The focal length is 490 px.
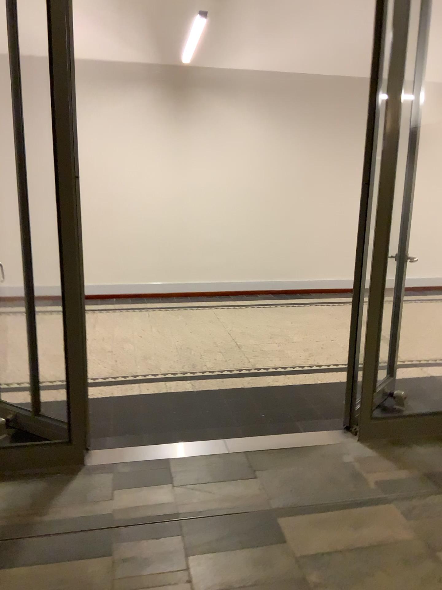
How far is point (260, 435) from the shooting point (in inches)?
120

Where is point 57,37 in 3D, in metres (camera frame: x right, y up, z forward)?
(-0.82, 1.27, 2.47)

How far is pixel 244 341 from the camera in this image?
4.80m

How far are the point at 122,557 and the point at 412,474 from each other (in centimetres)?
160

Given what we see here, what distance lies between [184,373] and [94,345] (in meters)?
1.01

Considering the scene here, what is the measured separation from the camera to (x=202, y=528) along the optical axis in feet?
7.28

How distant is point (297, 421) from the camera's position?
3.26 metres

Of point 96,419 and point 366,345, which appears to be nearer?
point 366,345

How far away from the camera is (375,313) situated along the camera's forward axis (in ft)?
9.64

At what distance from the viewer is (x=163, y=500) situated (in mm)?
2402

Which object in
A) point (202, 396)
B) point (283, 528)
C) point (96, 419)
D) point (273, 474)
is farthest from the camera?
point (202, 396)

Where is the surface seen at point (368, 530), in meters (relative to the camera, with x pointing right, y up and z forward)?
(0.68, -1.11, 2.26)

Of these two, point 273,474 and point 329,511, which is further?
point 273,474

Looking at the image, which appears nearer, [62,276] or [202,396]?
[62,276]

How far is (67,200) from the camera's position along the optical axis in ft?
8.01

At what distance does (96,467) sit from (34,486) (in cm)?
32

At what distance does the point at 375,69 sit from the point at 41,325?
8.90 ft

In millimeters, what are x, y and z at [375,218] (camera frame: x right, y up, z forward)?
(898, 402, 2834)

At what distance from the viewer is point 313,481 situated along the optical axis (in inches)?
102

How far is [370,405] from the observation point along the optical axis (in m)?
3.01

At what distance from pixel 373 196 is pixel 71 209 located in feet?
5.49

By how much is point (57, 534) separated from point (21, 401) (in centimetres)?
147

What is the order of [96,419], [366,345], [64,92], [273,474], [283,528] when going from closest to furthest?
[283,528] < [64,92] < [273,474] < [366,345] < [96,419]
